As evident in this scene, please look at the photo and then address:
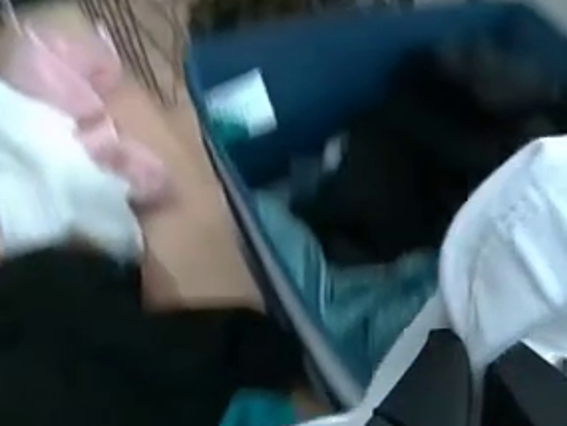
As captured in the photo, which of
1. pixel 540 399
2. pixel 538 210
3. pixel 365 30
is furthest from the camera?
pixel 365 30

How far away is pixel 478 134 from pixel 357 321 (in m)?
0.150

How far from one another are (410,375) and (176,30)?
618mm

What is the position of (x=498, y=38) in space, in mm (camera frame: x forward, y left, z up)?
(507, -175, 142)

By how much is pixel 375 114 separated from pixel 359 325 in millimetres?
171

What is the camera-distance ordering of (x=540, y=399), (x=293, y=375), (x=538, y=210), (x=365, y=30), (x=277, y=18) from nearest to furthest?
(x=540, y=399), (x=538, y=210), (x=293, y=375), (x=365, y=30), (x=277, y=18)

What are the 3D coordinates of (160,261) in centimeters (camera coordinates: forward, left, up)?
(48.1, 8.3, -3.5)

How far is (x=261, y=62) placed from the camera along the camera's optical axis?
0.453 m

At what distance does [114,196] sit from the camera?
493mm

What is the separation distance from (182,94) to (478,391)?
543 mm

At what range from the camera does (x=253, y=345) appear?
386 millimetres

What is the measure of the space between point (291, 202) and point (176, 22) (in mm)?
289

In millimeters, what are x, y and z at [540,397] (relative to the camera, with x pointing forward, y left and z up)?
(72, -30, -22)

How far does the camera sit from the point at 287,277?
325 mm

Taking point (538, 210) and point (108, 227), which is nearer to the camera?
point (538, 210)

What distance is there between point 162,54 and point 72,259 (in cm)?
26.5

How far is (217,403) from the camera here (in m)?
0.373

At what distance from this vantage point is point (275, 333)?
39.1cm

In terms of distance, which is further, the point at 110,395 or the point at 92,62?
the point at 92,62

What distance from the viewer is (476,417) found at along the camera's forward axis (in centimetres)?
8.5

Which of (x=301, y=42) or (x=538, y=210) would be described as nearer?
(x=538, y=210)

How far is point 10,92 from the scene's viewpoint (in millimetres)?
533

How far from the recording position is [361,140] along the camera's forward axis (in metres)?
0.458
